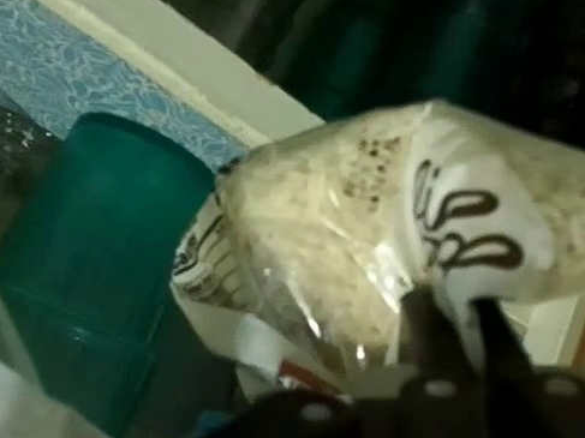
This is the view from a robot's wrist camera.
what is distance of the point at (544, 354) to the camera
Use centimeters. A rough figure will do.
The point at (544, 354) sits about 36 cm away.
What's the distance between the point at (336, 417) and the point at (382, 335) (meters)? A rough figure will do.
Approximately 0.04 m.
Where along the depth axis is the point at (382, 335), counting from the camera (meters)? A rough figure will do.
Depth: 0.16 m.
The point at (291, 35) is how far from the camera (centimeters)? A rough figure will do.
I'd say 64 cm.
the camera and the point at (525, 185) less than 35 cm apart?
Yes
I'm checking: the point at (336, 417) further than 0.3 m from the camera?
No
